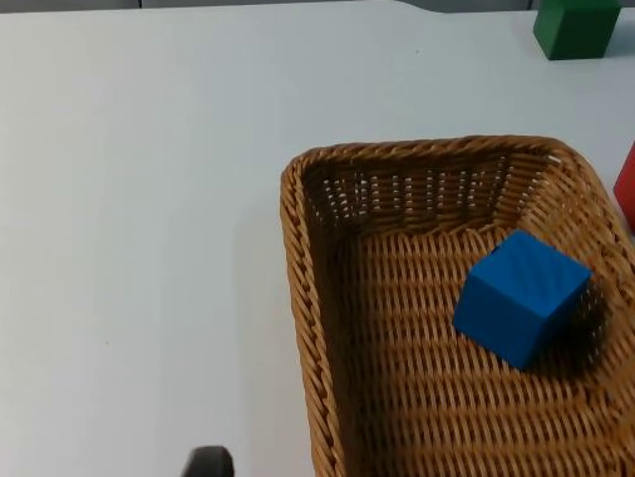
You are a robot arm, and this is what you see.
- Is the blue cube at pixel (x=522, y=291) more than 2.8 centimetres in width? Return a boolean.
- True
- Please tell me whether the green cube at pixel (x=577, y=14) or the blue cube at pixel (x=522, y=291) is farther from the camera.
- The green cube.
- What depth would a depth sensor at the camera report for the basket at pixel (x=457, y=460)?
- 42.4 centimetres.
